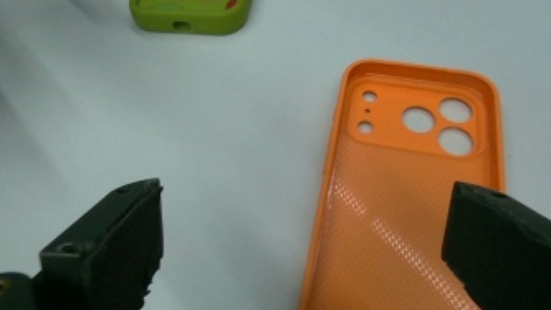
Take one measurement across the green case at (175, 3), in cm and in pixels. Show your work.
True size ≈ 7.7 cm
Edges: (129, 3), (250, 3)
Apparent size = 250 − 129 = 121 px
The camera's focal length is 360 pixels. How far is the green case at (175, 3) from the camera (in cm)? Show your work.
Distance = focal length × true size ÷ apparent size = 360 × 7.7 ÷ 121 = 22.9 cm
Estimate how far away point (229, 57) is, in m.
0.213
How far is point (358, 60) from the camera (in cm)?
20.4
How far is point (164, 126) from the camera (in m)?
0.191
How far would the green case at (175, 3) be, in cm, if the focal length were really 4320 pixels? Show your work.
Distance = focal length × true size ÷ apparent size = 4320 × 7.7 ÷ 121 = 274.9 cm
